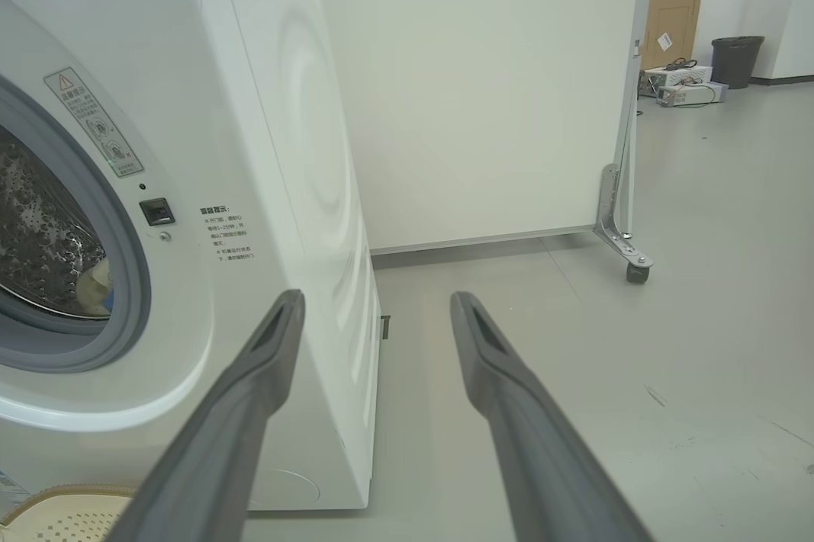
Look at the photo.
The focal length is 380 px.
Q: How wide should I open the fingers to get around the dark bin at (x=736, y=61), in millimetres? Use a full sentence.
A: Width-wise, the dark bin at (x=736, y=61) comes in at 255 millimetres.
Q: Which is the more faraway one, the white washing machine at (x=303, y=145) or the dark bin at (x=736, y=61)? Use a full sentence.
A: Of the white washing machine at (x=303, y=145) and the dark bin at (x=736, y=61), the one with the larger depth is the dark bin.
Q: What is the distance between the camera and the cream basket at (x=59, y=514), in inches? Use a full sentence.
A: From where the picture was taken, the cream basket at (x=59, y=514) is about 18.6 inches away.
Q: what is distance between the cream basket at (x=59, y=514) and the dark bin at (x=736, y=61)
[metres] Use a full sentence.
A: From the cream basket at (x=59, y=514) to the dark bin at (x=736, y=61) it is 3.704 metres.
